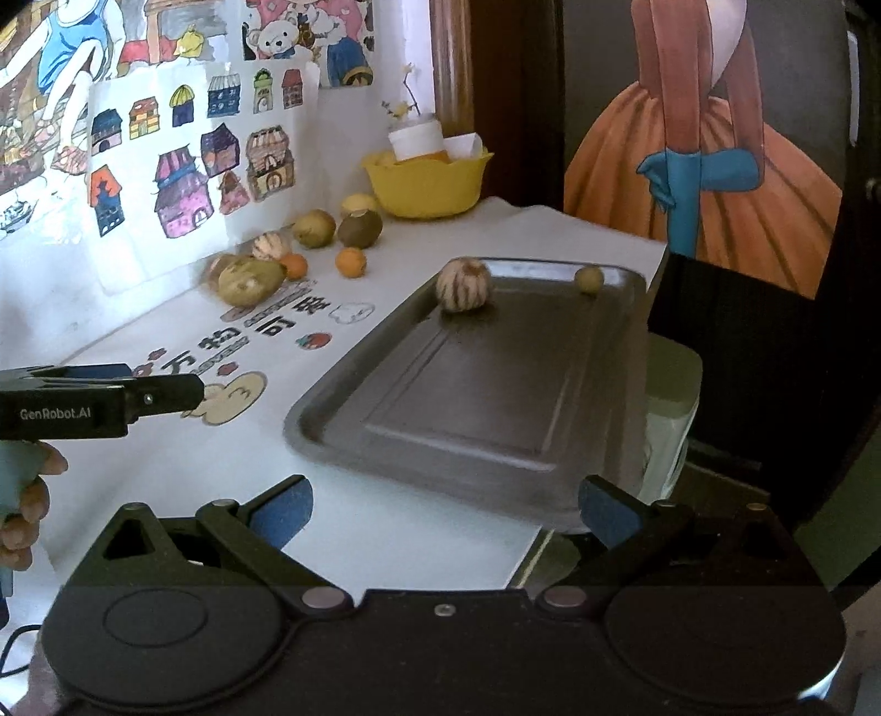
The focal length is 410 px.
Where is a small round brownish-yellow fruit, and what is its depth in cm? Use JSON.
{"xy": [350, 259], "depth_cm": 42.9}
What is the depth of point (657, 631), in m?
0.042
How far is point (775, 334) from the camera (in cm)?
67.1
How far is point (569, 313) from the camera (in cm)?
34.2
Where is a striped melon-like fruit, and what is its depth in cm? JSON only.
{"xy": [463, 287], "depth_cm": 34.0}
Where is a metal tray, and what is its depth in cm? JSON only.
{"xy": [490, 408], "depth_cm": 25.5}
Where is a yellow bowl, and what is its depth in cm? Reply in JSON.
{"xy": [417, 187], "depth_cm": 54.6}
